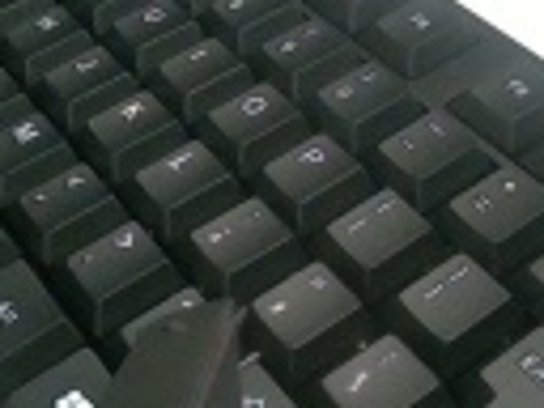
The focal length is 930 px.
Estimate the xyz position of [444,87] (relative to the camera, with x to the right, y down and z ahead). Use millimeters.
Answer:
(34, -22, 182)

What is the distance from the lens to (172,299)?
5.98 inches

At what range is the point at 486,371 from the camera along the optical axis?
5.25 inches

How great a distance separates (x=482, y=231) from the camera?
151mm

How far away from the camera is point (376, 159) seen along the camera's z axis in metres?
0.169

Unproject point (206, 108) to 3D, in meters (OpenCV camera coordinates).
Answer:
(-0.012, -0.018, 0.186)

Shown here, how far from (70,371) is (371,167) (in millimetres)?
65

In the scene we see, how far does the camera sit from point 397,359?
0.137m

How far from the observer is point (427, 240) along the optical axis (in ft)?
0.499

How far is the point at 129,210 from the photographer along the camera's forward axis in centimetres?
17.5

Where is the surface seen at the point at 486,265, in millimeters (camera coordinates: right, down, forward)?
(35, 10, 150)

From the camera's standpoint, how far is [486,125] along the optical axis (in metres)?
0.172

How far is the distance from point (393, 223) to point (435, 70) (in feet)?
0.147

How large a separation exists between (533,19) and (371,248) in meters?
0.102

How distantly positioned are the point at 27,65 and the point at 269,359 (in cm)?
9.0

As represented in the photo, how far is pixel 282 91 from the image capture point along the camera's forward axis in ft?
0.616
